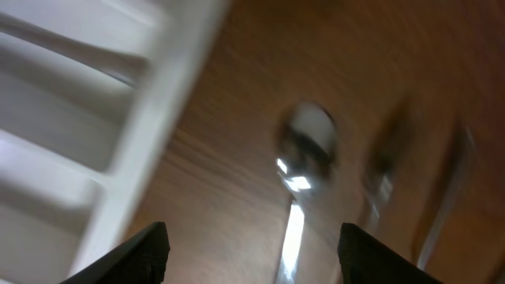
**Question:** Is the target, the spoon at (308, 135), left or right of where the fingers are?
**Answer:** right

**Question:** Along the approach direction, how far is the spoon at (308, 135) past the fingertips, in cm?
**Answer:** 10.1

